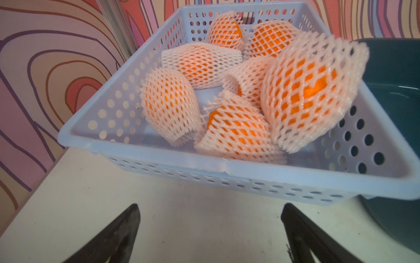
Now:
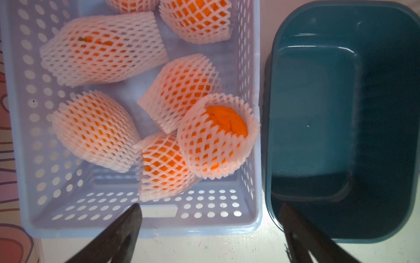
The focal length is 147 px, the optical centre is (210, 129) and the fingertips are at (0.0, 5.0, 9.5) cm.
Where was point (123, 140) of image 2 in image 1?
[189, 115]
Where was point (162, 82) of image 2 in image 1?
[250, 64]
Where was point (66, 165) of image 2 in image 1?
[125, 121]
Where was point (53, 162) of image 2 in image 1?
[122, 108]
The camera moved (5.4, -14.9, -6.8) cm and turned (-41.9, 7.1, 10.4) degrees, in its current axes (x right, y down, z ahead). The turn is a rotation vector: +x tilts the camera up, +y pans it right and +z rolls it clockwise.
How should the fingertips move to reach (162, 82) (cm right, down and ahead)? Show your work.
Match in image 1: (250, 64)
Lens distortion: small
Without the rotation = (250, 64) rotated by (41.9, -7.1, -10.4) degrees = (222, -205)
Parallax in y = -205 - 82 = -287 px
Pixels from centre = -205 - 129 = -334 px
Depth = (focal length × move down - pixels from centre × move ahead) / parallax = (147 × (-14.9) - (-334) × (-6.8)) / (-287) = (-2190.3 - 2271.2) / (-287) = -4461.5 / (-287) = 15.5 cm
Right of the camera ≈ -5.1 cm
Down from the camera ≈ -4.7 cm
Offset = (right, down, depth) - fingertips = (-5.1, -4.7, 15.5) - (0.0, 5.0, 9.5) = (-5.1, -9.7, 6.0) cm
Between the fingers? no
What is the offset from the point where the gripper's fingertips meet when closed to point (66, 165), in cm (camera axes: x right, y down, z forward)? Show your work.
Match in image 1: (125, 121)
Lens distortion: small
Without the rotation = (125, 121) rotated by (41.9, -7.1, -10.4) degrees = (47, 4)
Parallax in y = 4 - 165 = -161 px
Pixels from centre = 4 - 129 = -125 px
Depth = (focal length × move down - pixels from centre × move ahead) / parallax = (147 × (-14.9) - (-125) × (-6.8)) / (-161) = (-2190.3 - 850) / (-161) = -3040.3 / (-161) = 18.9 cm
Right of the camera ≈ -18.6 cm
Down from the camera ≈ 4.4 cm
Offset = (right, down, depth) - fingertips = (-18.6, 4.4, 18.9) - (0.0, 5.0, 9.5) = (-18.6, -0.6, 9.4) cm
Between the fingers? no
